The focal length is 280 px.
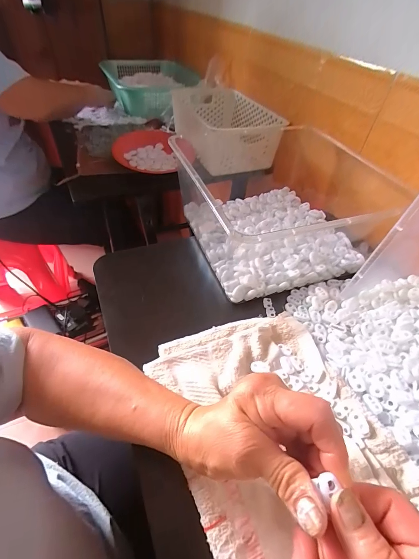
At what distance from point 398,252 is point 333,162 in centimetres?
28.3

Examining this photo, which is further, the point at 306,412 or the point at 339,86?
the point at 339,86

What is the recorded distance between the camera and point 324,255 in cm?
47.2

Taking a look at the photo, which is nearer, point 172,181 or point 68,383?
point 68,383

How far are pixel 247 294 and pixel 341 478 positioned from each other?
10.23 inches

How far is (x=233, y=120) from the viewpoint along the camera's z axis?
0.870 m

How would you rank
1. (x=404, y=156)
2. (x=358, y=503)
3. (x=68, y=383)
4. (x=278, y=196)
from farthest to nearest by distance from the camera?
(x=278, y=196), (x=404, y=156), (x=68, y=383), (x=358, y=503)

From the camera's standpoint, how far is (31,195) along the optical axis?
755 mm

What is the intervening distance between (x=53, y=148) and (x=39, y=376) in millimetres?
1023

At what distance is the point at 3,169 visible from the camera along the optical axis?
2.267 feet

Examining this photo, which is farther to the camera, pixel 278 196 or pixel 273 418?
pixel 278 196

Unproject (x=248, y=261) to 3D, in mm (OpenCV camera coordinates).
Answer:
(61, -28, 442)

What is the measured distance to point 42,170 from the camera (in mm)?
858

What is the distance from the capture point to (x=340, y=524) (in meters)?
0.161

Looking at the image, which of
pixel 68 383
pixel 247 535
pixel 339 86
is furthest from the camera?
pixel 339 86

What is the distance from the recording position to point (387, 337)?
0.359 meters

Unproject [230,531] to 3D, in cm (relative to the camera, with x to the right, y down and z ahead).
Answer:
(1.7, 21.0, 23.5)

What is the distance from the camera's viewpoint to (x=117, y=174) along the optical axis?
635 millimetres

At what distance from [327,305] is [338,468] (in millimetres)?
267

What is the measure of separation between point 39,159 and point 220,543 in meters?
0.976

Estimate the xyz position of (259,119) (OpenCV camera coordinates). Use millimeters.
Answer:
(136, -439, 770)

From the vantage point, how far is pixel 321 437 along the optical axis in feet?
0.582

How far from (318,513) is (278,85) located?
1108mm
